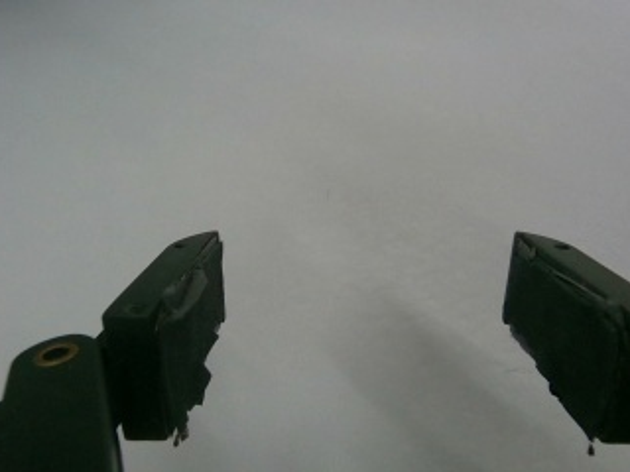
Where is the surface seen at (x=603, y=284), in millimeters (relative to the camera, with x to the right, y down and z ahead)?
(50, 8, 72)

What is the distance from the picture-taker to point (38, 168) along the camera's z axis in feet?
0.619

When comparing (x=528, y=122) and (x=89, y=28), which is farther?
(x=89, y=28)

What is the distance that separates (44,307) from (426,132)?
6.30 inches

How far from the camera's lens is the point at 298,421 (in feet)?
0.419

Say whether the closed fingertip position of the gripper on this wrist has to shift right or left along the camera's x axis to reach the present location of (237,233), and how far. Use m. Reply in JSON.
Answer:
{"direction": "left", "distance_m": 0.041}

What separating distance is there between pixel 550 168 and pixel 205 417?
152 mm

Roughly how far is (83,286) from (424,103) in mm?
154

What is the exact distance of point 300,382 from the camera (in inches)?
5.24

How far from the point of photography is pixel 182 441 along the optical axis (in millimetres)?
129

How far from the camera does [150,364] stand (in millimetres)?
66

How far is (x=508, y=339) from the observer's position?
0.434 feet

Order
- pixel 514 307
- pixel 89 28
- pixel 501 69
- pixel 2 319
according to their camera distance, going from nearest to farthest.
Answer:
1. pixel 514 307
2. pixel 2 319
3. pixel 501 69
4. pixel 89 28

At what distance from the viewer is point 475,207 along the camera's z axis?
0.156 meters

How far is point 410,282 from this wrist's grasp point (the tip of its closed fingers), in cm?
4.0

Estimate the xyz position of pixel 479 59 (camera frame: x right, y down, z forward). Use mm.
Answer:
(75, -81, 193)

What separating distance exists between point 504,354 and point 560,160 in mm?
83

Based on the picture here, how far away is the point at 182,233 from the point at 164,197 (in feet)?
0.065

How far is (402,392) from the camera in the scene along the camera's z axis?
12.8 cm

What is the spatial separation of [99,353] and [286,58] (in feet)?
0.577

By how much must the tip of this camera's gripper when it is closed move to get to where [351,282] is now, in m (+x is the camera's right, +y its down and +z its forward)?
(0.000, 0.009, 0.035)

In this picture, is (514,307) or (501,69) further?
(501,69)

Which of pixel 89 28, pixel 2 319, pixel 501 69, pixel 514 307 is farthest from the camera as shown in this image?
pixel 89 28

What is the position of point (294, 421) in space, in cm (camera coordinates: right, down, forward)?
(-0.6, 5.6, 12.8)

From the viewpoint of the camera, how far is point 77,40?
0.756ft

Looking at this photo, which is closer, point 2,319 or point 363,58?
point 2,319

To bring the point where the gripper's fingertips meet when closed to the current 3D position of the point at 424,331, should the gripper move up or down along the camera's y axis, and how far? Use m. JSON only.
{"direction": "down", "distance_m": 0.024}
